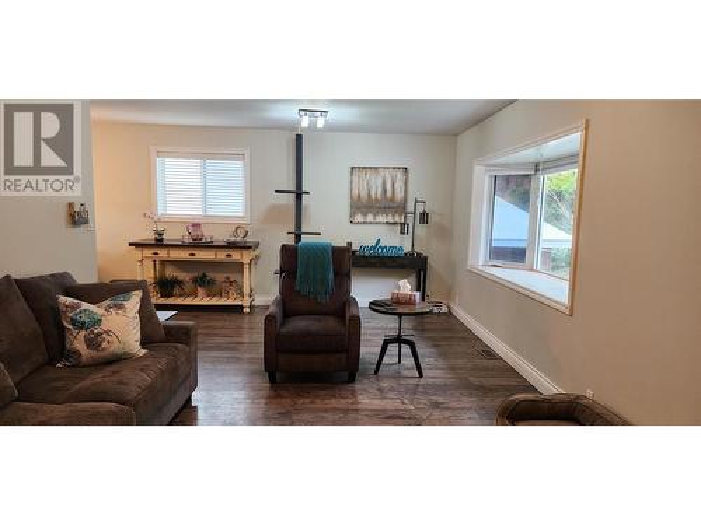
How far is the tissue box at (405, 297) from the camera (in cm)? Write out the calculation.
Edge pixels: (390, 297), (419, 298)
True size ≈ 23.8 cm
Apparent size = √((419 - 390)² + (298 - 297)²) = 29 px
Focal length ≈ 400 px
Distance = focal length · true size / apparent size = 400 · 23.8 / 29 = 328.3 cm
